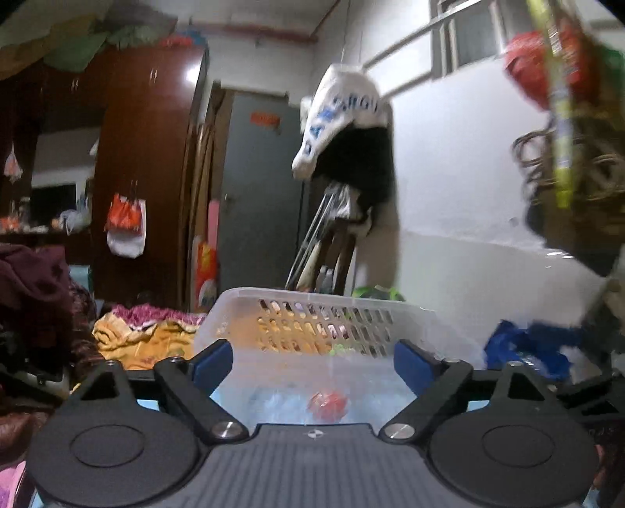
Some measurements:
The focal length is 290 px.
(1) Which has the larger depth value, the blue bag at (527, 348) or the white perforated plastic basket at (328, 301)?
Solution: blue bag
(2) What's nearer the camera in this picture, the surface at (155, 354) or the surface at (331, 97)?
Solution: surface at (155, 354)
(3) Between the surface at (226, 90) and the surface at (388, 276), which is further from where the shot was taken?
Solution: surface at (226, 90)
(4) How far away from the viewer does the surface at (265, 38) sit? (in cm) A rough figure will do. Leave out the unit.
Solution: 225
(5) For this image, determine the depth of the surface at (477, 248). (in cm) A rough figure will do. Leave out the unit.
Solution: 83
